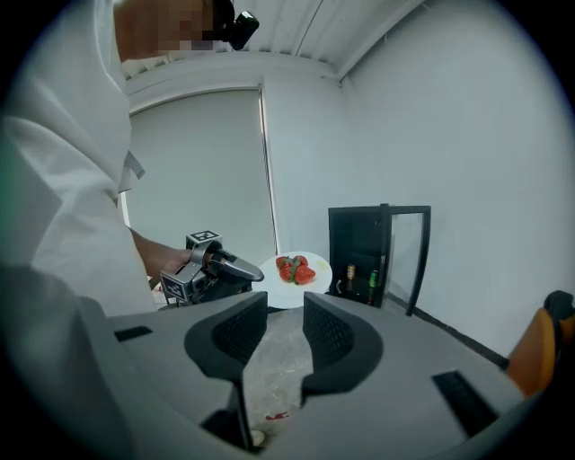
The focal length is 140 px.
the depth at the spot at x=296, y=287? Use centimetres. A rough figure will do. 23
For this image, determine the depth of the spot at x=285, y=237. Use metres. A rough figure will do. 1.28
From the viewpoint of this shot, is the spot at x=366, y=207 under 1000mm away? yes
